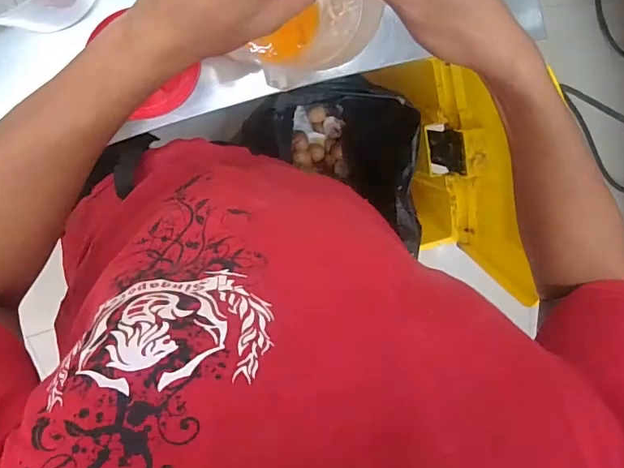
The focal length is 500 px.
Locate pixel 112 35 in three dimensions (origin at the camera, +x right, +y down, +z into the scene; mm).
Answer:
(-113, -123, 268)

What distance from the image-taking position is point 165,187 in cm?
39.8

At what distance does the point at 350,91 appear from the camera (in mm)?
863

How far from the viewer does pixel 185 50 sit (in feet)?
0.908

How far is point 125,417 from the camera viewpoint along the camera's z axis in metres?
0.183

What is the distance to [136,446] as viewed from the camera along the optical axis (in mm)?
173

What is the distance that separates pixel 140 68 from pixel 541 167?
0.285m

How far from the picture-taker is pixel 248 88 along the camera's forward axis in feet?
1.936

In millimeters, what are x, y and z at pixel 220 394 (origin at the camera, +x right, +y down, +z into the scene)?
(-37, 67, 199)

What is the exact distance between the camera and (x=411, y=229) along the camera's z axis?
99.8 cm

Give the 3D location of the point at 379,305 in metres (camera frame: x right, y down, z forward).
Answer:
(0.038, 0.039, 0.277)

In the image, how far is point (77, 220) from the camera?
524 mm

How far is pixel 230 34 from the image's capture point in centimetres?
28.0
